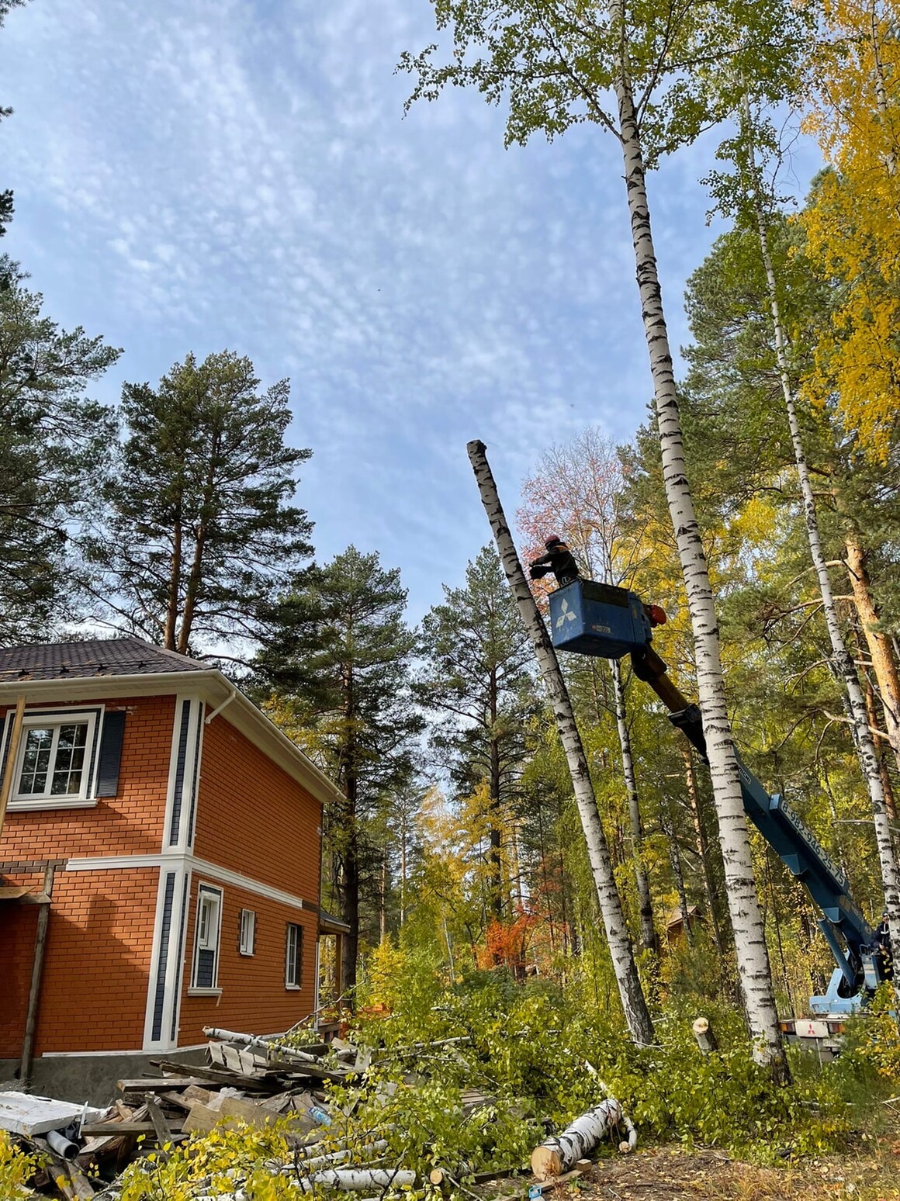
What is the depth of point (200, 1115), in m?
7.008
